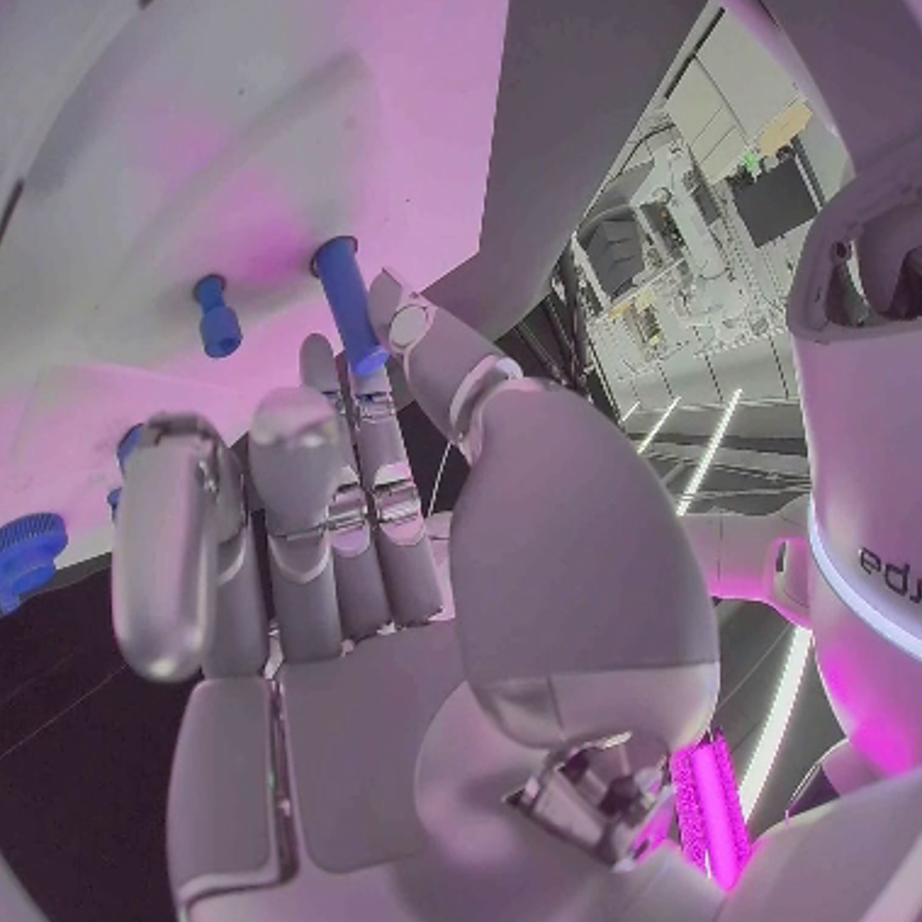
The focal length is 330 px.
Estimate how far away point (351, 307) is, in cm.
11.6
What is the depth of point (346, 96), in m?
0.073
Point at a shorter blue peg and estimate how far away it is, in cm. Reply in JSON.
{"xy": [215, 312], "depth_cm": 8.7}
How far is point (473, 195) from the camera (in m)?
0.163
